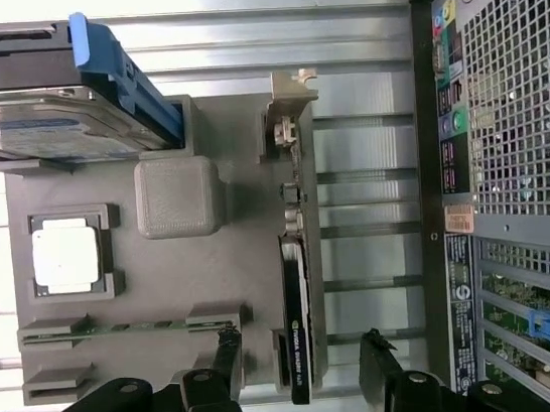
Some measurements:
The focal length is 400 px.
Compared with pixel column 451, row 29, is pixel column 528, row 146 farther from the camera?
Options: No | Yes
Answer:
No
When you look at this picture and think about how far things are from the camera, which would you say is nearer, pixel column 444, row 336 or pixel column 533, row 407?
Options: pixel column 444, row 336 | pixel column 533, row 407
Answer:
pixel column 533, row 407
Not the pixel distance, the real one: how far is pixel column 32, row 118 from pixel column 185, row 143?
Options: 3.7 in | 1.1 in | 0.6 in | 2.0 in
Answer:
3.7 in
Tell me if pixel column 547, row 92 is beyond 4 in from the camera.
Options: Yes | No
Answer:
Yes
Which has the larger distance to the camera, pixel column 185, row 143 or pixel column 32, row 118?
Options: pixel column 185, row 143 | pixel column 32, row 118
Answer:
pixel column 185, row 143
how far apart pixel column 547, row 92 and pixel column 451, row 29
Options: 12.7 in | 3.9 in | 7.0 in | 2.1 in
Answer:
3.9 in
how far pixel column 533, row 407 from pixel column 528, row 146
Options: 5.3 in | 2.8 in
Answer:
5.3 in
